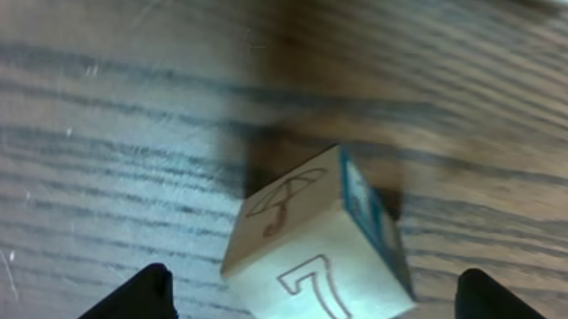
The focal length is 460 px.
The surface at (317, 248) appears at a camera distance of 9.2 centimetres.
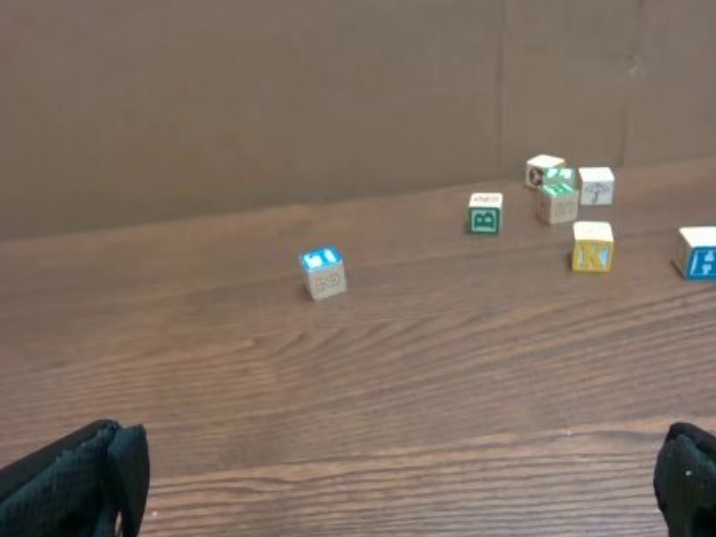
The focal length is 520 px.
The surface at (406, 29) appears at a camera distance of 54.6 centimetres.
